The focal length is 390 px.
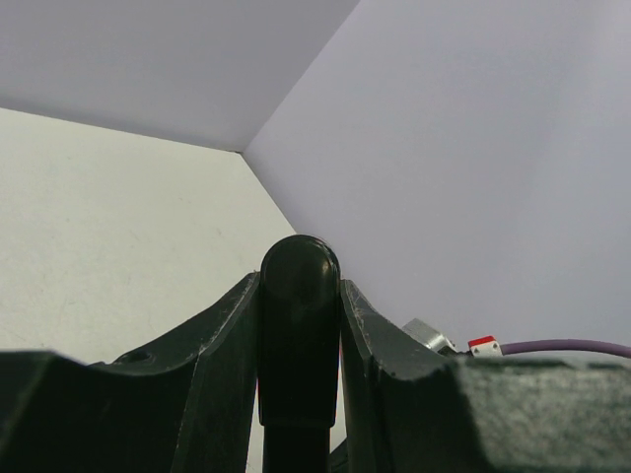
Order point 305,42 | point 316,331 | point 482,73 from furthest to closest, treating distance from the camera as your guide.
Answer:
point 305,42 → point 482,73 → point 316,331

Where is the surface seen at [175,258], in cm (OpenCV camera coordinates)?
(-20.9, 2.7, 58.9)

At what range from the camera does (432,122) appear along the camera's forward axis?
0.768 metres

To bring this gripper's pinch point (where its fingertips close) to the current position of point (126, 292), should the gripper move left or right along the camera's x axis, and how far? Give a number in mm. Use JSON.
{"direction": "left", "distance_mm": 234}

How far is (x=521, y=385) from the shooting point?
0.108 feet

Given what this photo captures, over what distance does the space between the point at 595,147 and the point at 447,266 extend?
1.047 ft

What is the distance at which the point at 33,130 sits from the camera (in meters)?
0.568

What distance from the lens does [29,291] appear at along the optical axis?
411 millimetres

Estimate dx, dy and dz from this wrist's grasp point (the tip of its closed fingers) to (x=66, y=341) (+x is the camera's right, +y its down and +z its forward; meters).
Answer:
(-0.254, 0.089, 0.254)

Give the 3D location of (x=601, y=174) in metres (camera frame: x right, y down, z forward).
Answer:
(0.476, -0.109, 0.633)

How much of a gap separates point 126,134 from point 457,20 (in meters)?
0.662

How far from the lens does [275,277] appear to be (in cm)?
12.6

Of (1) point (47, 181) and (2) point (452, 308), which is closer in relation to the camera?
(1) point (47, 181)

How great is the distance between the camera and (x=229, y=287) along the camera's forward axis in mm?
626

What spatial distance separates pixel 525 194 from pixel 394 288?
0.308 meters

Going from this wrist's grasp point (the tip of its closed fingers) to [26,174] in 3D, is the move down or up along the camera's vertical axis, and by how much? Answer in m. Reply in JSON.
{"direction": "up", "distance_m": 0.105}

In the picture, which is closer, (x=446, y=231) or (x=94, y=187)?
(x=94, y=187)

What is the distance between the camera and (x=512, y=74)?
0.691m

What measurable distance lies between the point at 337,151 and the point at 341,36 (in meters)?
0.251

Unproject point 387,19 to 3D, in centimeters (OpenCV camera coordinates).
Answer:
(15.5, -46.1, 79.9)

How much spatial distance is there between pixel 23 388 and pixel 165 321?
0.507 meters

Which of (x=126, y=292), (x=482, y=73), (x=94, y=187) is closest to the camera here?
(x=126, y=292)

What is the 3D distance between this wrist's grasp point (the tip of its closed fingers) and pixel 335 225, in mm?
744

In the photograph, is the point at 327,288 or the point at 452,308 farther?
the point at 452,308

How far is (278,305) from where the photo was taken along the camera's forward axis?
0.357 ft

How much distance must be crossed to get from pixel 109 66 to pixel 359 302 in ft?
2.215

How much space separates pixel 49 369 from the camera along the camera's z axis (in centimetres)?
3.3
